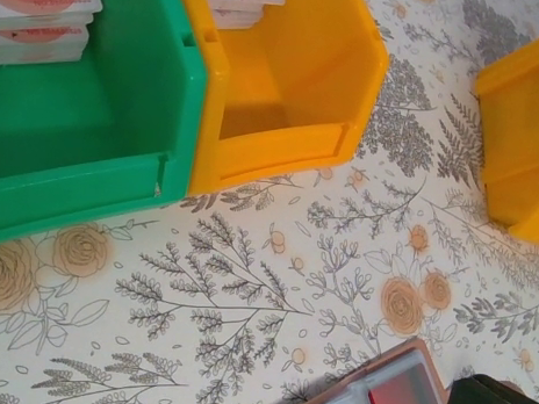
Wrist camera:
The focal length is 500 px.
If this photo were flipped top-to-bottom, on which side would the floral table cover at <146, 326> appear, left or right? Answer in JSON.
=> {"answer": "left"}
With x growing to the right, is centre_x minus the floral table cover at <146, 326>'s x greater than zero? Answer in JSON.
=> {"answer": "yes"}
